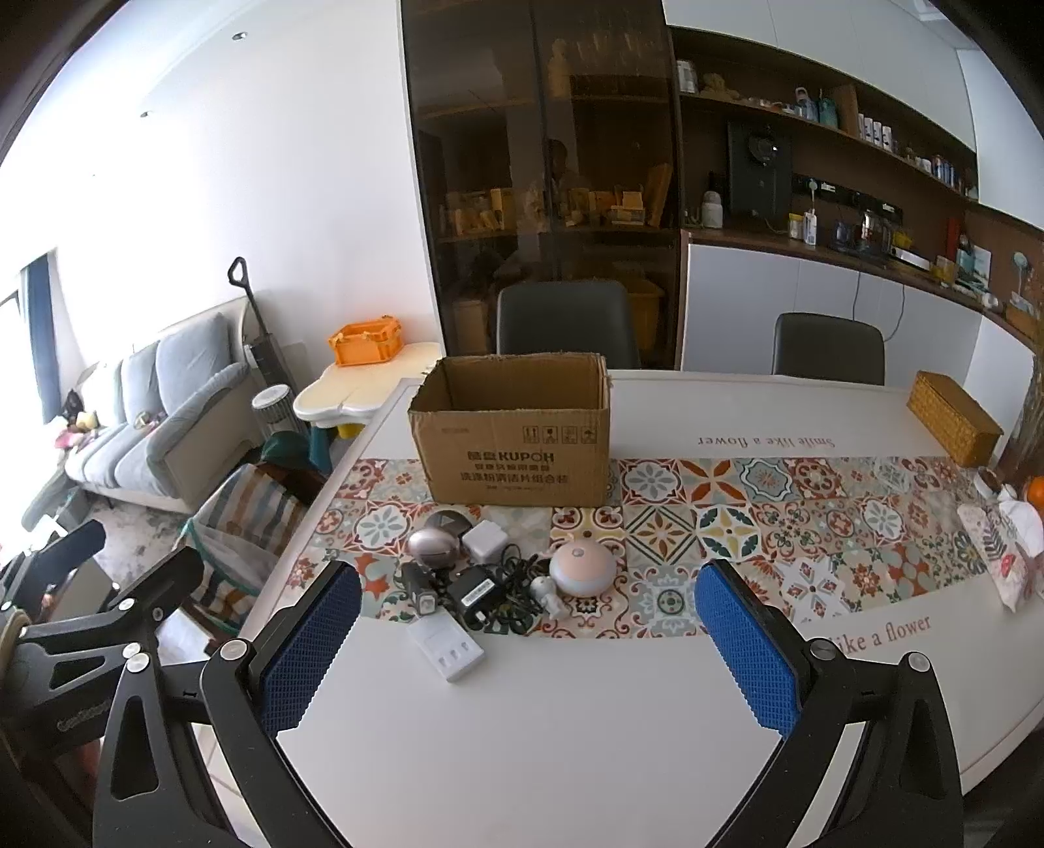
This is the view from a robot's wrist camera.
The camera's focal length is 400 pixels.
- Width of the white plug cube greater than 9 centimeters? Answer yes or no.
- No.
- Where in the image do you see a pink dome, and how far from the camera (in cm)?
- column 581, row 566, 40 centimeters
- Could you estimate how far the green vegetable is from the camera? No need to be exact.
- I can't see the green vegetable here.
- Point to a white table, then give the depth in cm.
- column 555, row 718, 30 centimeters
- Is an open cardboard box visible? Answer yes or no.
- Yes.
